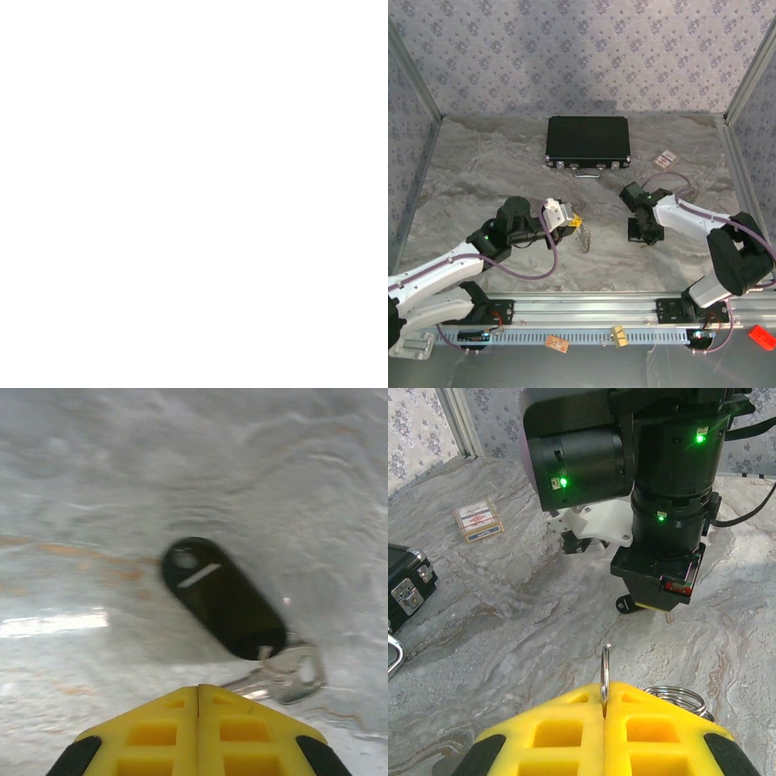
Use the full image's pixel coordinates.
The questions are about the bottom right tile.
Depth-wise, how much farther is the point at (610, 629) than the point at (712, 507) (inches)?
About 4.4 in
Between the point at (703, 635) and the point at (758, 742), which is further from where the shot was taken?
The point at (703, 635)
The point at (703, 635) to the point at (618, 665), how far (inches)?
About 3.8 in
